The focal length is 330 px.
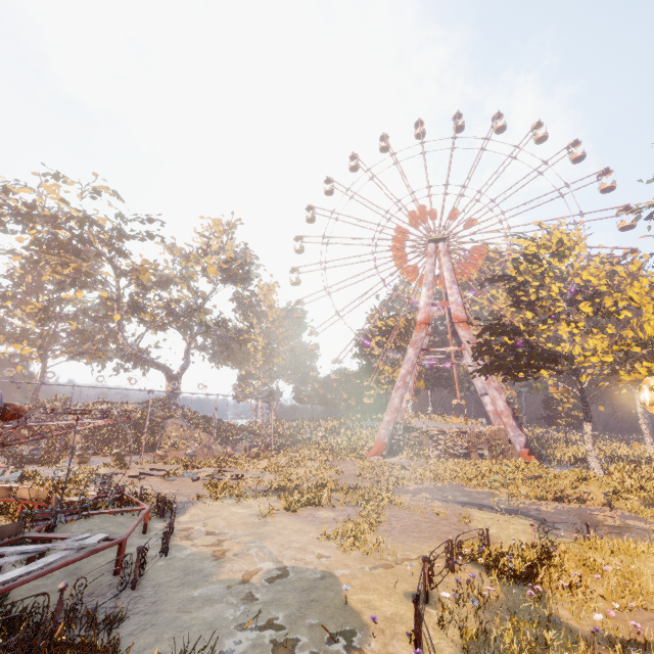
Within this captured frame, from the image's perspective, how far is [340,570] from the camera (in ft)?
31.0

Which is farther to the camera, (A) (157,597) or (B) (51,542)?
(B) (51,542)

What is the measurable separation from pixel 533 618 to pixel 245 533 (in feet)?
29.8

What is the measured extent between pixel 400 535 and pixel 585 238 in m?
24.3

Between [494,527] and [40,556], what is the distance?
52.3ft

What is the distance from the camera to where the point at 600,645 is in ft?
23.1

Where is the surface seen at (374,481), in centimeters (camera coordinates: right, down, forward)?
(342, 1114, 2353)

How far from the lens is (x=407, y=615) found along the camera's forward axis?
733cm

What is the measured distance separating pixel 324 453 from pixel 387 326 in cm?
2827

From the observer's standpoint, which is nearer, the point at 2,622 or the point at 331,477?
the point at 2,622

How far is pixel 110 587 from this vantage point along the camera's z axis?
26.8ft

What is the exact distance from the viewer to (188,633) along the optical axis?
6078mm

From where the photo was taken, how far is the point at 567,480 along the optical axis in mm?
21672

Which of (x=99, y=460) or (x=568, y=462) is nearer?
(x=99, y=460)

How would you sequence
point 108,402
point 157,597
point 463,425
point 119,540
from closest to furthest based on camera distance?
point 157,597, point 119,540, point 108,402, point 463,425

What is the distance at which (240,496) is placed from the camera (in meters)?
16.3

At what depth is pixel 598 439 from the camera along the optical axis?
5741 cm

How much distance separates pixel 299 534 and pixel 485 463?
26.9 meters

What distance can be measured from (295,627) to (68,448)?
3367cm

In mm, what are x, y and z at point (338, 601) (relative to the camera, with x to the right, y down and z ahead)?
(283, 6601, 7867)

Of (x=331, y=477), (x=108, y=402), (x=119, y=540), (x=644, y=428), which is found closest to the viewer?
(x=119, y=540)

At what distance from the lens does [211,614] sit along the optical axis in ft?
23.6

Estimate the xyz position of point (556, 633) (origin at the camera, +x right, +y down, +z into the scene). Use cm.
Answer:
(509, 679, 726)
